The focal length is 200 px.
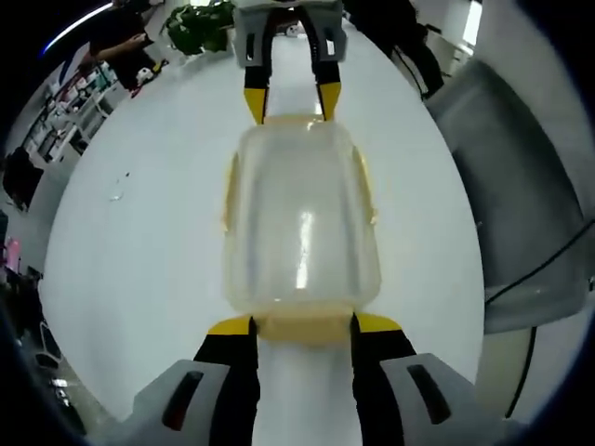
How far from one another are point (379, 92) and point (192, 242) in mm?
420

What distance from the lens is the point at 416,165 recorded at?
0.770ft

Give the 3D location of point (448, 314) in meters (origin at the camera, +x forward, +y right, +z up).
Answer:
(0.158, 0.164, -0.102)

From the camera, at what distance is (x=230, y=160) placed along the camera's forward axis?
0.818ft

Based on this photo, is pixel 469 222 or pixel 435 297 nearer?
pixel 435 297

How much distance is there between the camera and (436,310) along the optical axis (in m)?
0.162

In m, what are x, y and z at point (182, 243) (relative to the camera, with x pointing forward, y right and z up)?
(0.205, -0.143, -0.024)

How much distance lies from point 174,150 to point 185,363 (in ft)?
1.097

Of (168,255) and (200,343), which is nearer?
(200,343)

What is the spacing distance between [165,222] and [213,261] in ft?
0.320

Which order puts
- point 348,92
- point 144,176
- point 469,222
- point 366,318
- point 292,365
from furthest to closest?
1. point 348,92
2. point 144,176
3. point 469,222
4. point 292,365
5. point 366,318

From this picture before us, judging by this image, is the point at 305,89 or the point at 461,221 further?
the point at 305,89

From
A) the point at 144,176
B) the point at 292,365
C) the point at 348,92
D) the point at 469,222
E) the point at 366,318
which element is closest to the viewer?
the point at 366,318

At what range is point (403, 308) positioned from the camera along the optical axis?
0.168 meters

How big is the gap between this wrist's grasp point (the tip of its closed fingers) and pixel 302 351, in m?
0.078

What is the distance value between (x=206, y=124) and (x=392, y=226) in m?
0.339

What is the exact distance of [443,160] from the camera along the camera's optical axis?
0.240 meters

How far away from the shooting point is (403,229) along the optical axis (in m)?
0.201

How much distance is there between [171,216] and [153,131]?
0.885 feet

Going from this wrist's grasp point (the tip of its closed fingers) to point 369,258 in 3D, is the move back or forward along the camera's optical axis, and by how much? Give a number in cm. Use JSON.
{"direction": "forward", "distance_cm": 5.3}

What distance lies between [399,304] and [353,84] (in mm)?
405

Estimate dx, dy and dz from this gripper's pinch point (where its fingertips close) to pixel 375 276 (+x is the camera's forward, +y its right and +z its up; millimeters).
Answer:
(52, 73, 0)

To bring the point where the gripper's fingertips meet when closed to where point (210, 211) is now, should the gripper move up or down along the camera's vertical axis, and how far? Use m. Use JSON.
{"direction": "up", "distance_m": 0.066}

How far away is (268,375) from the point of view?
0.148m

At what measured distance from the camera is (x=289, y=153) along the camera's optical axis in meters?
0.194

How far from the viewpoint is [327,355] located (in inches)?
6.12

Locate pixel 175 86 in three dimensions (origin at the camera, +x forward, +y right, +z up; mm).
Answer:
(411, -403, 435)
